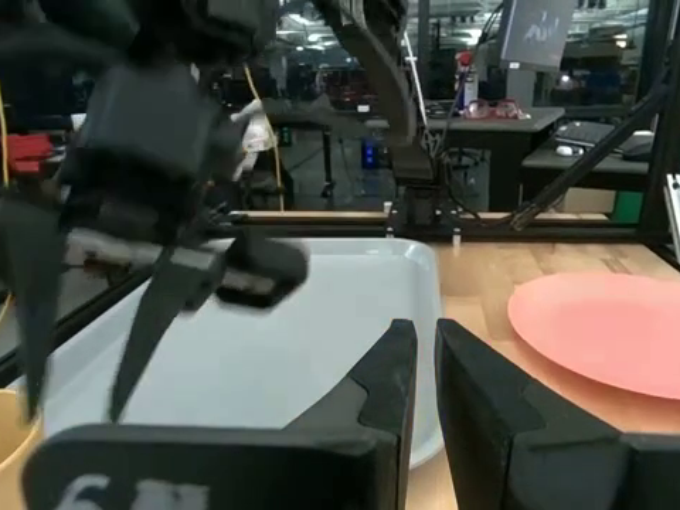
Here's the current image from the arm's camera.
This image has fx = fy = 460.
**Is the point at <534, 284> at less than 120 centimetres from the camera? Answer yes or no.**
Yes.

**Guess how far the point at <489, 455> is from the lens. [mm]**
65 millimetres.

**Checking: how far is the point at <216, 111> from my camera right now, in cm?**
21 centimetres.

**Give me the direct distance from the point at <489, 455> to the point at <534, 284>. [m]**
0.52 metres.

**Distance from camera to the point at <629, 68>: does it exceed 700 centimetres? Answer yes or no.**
No.

